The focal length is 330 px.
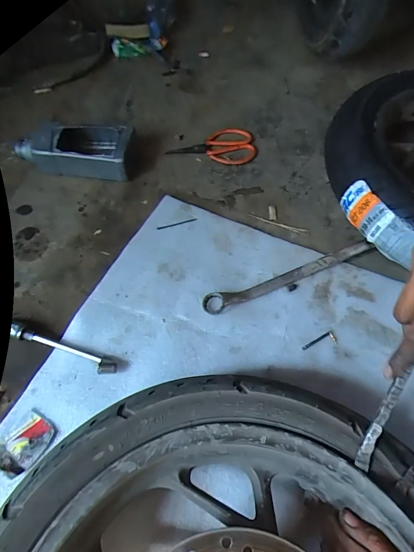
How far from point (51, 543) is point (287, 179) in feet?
2.061

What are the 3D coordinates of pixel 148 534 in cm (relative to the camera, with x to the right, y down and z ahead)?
(-6.5, 28.6, 37.0)

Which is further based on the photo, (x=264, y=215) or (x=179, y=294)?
(x=264, y=215)

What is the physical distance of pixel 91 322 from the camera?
488 mm

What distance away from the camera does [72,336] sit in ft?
1.568

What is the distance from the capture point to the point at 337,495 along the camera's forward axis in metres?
0.326

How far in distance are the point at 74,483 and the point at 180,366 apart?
0.192 m

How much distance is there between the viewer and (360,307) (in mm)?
503

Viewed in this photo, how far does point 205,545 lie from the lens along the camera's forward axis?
27.3 cm

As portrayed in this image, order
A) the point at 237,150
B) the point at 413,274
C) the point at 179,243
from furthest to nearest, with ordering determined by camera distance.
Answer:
1. the point at 237,150
2. the point at 179,243
3. the point at 413,274

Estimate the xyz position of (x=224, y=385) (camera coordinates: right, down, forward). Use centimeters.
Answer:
(1.8, 11.3, 34.6)

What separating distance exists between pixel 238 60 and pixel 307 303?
668 millimetres

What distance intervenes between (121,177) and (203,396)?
467 mm

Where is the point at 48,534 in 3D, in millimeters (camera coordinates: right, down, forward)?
(-133, 217, 281)

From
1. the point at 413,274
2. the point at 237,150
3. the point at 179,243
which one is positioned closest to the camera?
the point at 413,274

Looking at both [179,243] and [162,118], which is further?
[162,118]

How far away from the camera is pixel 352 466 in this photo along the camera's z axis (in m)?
0.311

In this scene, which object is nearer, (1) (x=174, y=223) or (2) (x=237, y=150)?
(1) (x=174, y=223)

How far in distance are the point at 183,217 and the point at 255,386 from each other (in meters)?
0.348

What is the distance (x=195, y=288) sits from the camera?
52.6 centimetres

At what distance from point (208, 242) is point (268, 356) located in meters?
0.219

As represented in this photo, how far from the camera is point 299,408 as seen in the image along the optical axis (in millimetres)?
335

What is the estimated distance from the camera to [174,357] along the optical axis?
18.37 inches
